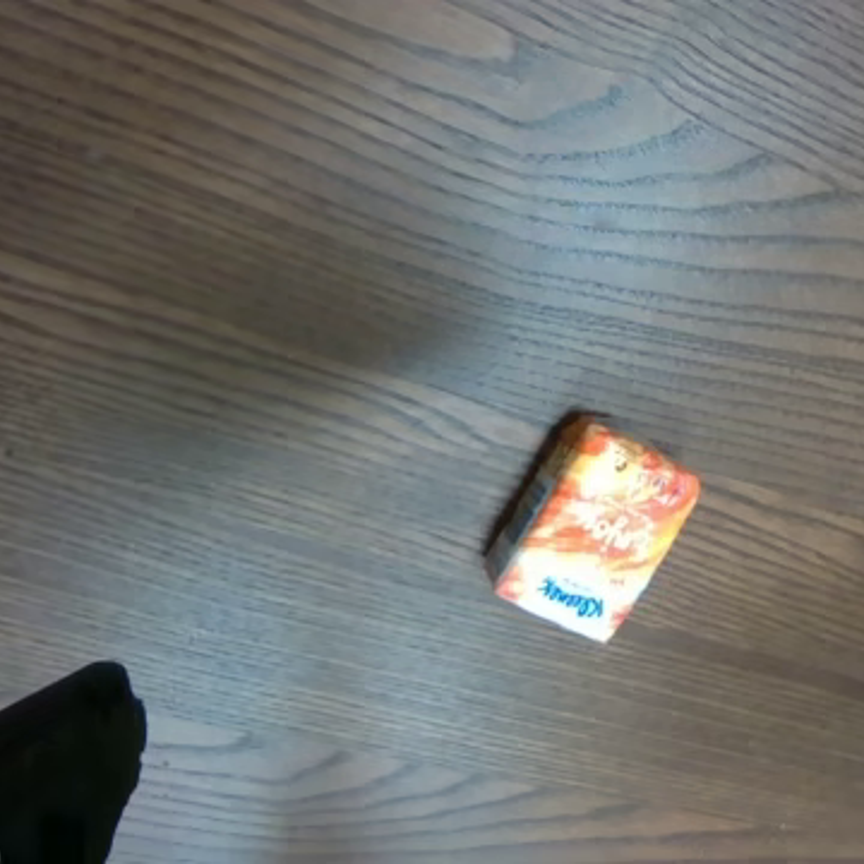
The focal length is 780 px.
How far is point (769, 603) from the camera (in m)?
0.34
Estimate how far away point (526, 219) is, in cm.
27.4
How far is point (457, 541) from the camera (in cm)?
30.9
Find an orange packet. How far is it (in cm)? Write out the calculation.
Position in the image: (606, 502)
Edges: (539, 616), (640, 444)
Size in pixels = sqrt((640 - 539)^2 + (616 - 444)^2) = 199 px
Real size: about 7.5 cm
Depth = focal length * real size / size in pixels = 780 * 7.5 / 199 = 29.4 cm
